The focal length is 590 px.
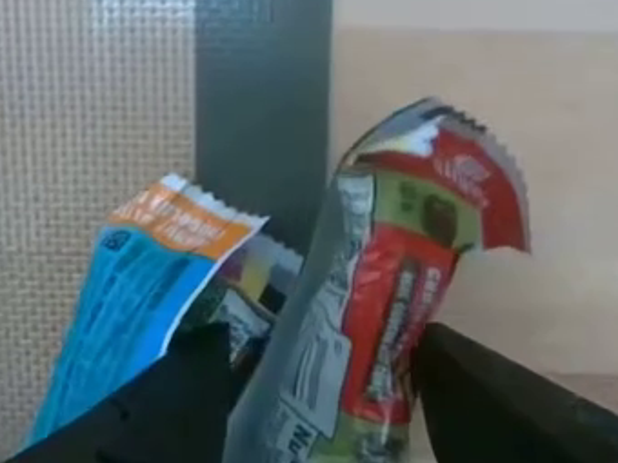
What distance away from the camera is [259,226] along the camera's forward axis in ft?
0.34

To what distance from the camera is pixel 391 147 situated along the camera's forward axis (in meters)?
0.08

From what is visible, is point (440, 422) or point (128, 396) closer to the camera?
point (128, 396)

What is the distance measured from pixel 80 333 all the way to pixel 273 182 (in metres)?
0.05

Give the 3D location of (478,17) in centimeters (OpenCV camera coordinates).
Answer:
(3.2, -4.0, 11.4)

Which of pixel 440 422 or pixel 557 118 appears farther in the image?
pixel 557 118

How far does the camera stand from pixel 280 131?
4.53 inches

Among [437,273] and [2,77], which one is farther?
[2,77]

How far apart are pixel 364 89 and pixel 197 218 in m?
0.04

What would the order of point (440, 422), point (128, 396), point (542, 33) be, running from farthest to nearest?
point (542, 33), point (440, 422), point (128, 396)

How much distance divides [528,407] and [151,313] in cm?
5.5

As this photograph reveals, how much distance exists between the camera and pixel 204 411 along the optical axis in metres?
0.08

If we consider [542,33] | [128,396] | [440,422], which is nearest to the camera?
[128,396]

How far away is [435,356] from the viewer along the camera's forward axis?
9.7 centimetres

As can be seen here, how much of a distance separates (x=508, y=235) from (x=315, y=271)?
0.098 feet

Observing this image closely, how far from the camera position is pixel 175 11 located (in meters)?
0.11

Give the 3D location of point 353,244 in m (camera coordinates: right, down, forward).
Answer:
(0.006, 0.002, 0.083)

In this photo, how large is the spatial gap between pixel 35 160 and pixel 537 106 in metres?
0.10

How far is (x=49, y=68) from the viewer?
0.11m

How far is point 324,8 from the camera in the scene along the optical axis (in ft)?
0.37

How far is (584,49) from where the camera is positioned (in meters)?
0.12

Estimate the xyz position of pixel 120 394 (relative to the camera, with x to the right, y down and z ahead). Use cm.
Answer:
(-2.4, 2.1, 7.4)

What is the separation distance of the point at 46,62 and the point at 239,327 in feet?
0.21
